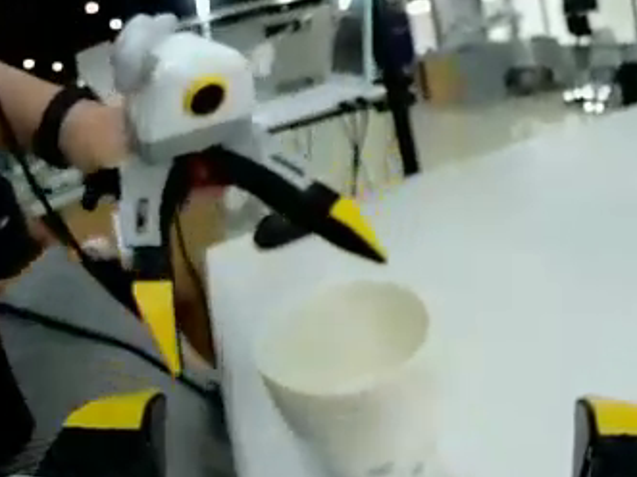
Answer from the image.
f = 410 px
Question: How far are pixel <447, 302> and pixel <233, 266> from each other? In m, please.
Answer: 0.279

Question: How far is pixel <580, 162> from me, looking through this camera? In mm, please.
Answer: 539

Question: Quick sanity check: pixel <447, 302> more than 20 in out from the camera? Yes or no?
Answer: no

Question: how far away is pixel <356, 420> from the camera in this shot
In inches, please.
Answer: 5.4

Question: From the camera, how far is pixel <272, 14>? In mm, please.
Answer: 5129

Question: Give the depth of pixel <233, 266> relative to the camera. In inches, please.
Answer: 20.1

